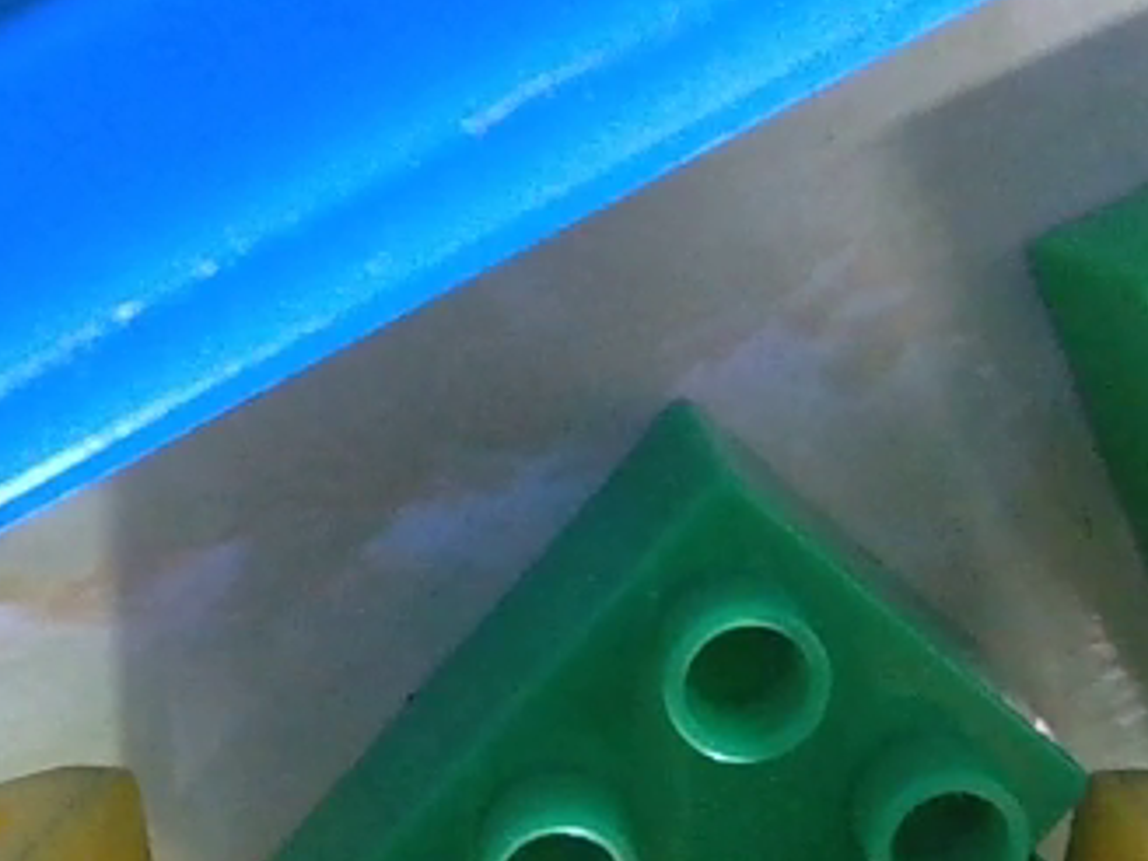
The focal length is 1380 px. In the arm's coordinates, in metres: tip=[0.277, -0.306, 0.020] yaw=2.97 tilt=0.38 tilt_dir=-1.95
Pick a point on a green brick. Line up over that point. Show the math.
Green brick: pixel (659, 827)
Spot straight below the gripper: (603, 750)
Gap right in the image ~ 0.003 m
Gap up in the image ~ 0.002 m
Image right, in the arm's axes = (cos(yaw), sin(yaw)) = (cos(2.97), sin(2.97)) = (-0.985, 0.171)
Image up, in the arm's axes = (-sin(yaw), cos(yaw)) = (-0.171, -0.985)
Move = gap right * image right + gap up * image up = 0.003 * (-0.985, 0.171) + 0.002 * (-0.171, -0.985) = (-0.003, -0.001) m
Target = tip + move = (0.277, -0.306) + (-0.003, -0.001) = (0.274, -0.307) m
Length of the move = sqrt((-0.003)**2 + (-0.001)**2) = 0.003 m
Lined up before moving (within 0.02 m)? 0.003 < 0.02, so yes
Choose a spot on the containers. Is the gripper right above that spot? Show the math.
Containers: pixel (523, 47)
Spot straight below the gripper: (603, 750)
Gap right in the image ~ -0.006 m
Gap up in the image ~ 0.046 m
Image right, in the arm's axes = (cos(yaw), sin(yaw)) = (cos(2.97), sin(2.97)) = (-0.985, 0.171)
Image up, in the arm's axes = (-sin(yaw), cos(yaw)) = (-0.171, -0.985)
Move = gap right * image right + gap up * image up = -0.006 * (-0.985, 0.171) + 0.046 * (-0.171, -0.985) = (-0.002, -0.046) m
Target = tip + move = (0.277, -0.306) + (-0.002, -0.046) = (0.275, -0.352) m
Length of the move = sqrt((-0.002)**2 + (-0.046)**2) = 0.046 m
Lined up (within 0.02 m)? 0.046 >= 0.02, so no
